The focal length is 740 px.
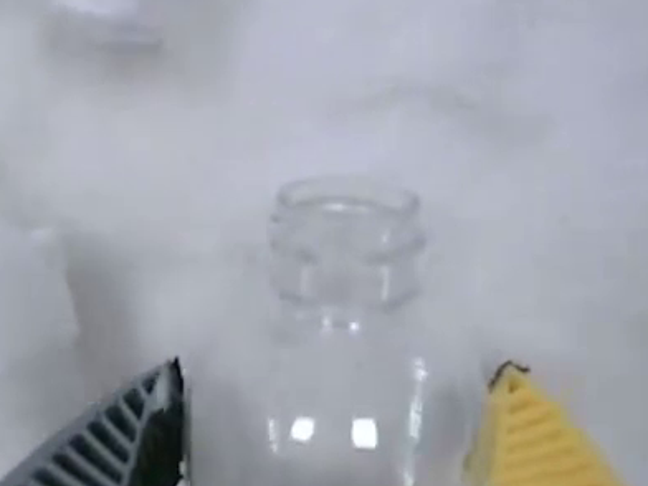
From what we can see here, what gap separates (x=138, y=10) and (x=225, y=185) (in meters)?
0.032

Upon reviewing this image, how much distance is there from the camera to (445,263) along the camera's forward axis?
0.440ft

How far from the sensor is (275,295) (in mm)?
128

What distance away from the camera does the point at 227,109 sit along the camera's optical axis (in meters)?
0.125

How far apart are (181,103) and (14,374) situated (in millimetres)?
63

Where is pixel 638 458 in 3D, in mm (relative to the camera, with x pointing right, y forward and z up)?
(60, 149, -41)

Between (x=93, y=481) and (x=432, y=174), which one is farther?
(x=432, y=174)

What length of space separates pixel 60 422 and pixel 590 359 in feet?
0.334

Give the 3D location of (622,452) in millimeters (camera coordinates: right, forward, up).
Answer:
(57, 149, -40)

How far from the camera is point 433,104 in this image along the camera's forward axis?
0.125m

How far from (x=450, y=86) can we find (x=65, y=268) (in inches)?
2.92

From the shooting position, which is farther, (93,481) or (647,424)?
(647,424)

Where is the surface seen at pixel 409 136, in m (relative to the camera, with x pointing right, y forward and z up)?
(0.014, 0.127, 0.018)

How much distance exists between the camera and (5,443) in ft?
0.475

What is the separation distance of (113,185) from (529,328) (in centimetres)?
7.9

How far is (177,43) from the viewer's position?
12.1 centimetres

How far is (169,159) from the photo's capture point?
0.127 meters

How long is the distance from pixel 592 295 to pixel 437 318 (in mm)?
27

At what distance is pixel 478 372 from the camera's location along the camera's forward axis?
0.139 meters

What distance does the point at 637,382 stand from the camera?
0.471ft
